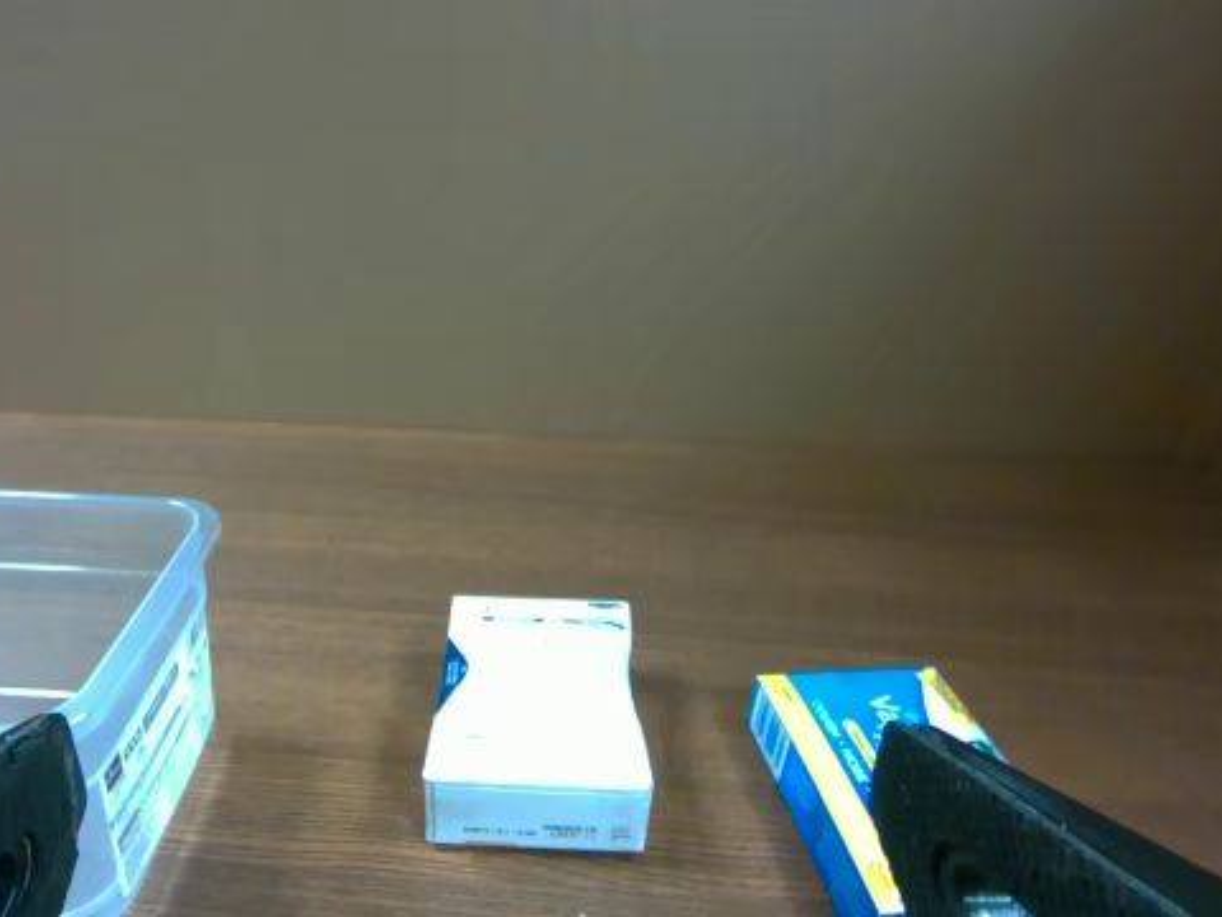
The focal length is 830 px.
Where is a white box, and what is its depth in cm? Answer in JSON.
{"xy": [538, 778], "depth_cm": 28.3}
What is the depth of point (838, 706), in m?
0.331
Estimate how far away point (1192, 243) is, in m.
0.561
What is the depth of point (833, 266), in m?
0.576
